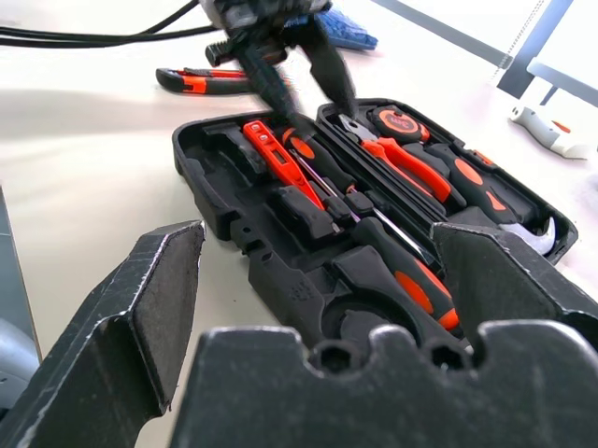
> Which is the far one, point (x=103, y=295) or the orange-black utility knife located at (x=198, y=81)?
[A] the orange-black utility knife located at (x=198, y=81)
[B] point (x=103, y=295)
A
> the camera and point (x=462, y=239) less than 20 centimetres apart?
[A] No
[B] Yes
B
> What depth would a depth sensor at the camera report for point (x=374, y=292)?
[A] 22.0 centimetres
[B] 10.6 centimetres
A
